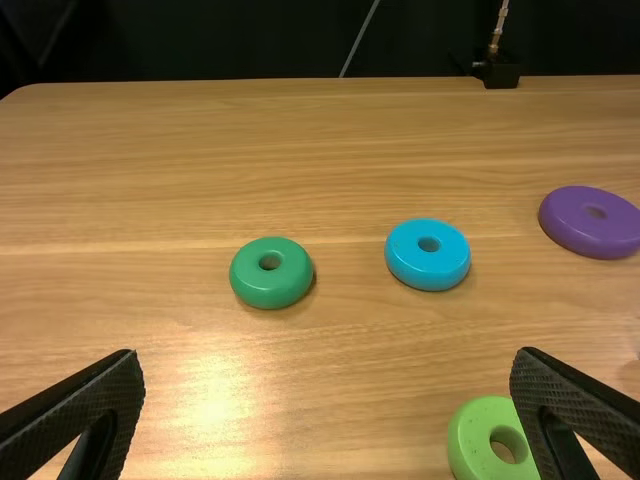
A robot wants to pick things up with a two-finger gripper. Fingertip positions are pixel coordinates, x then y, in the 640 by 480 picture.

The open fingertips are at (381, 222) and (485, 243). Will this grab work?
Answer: No

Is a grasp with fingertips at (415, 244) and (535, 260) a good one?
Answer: No

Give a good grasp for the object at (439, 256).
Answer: [[371, 246], [482, 274]]

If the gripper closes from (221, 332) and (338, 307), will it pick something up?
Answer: No

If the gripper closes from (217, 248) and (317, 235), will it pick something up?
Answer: No

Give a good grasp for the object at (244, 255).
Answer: [[216, 285], [326, 270]]

